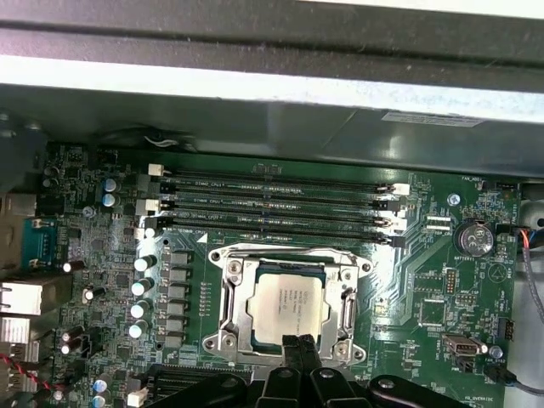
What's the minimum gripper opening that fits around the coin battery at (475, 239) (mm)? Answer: 23 millimeters
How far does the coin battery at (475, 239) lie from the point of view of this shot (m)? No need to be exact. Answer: 0.21 meters
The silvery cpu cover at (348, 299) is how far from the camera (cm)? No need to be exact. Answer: 21 centimeters
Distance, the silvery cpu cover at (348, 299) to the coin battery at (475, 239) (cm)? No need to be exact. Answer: 9 centimeters
